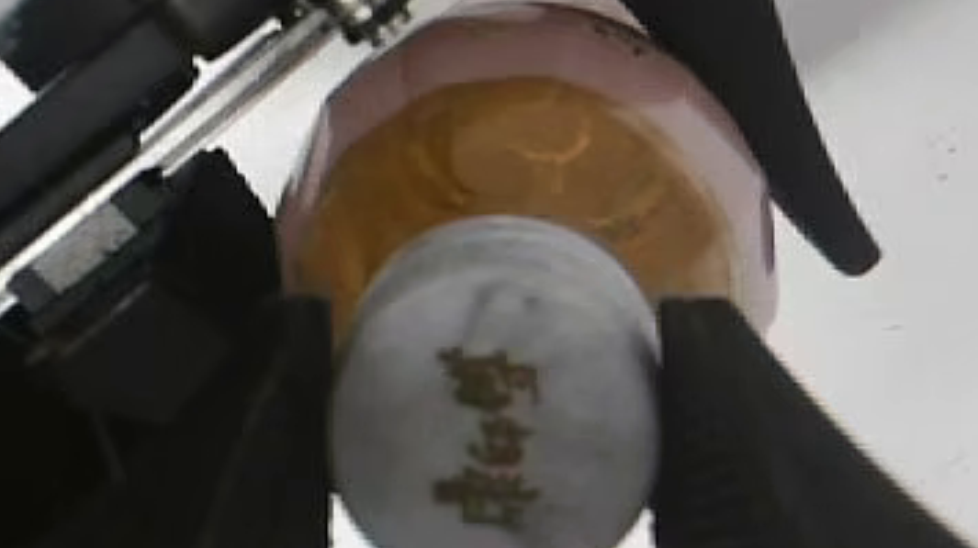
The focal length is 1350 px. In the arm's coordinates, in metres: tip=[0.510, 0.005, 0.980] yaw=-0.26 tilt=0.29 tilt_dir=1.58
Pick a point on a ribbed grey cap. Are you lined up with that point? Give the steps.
Ribbed grey cap: pixel (494, 444)
Spot straight below the gripper: (500, 402)
Error right in the picture ≈ 0.000 m
Error up in the picture ≈ -0.001 m
Picture right, in the arm's axes = (cos(yaw), sin(yaw)) = (cos(-0.26), sin(-0.26)) = (0.966, -0.257)
Picture up, in the arm's axes = (-sin(yaw), cos(yaw)) = (0.257, 0.966)
Move = error right × picture right + error up × picture up = 0.000 × (0.966, -0.257) + (-0.001) × (0.257, 0.966) = (0.000, -0.001) m
New position = tip + move = (0.510, 0.005) + (0.000, -0.001) = (0.510, 0.004) m
Length of the move = √(0.000² + (-0.001)²) = 0.001 m
Lined up (within 0.02 m)? 0.001 < 0.02, so yes
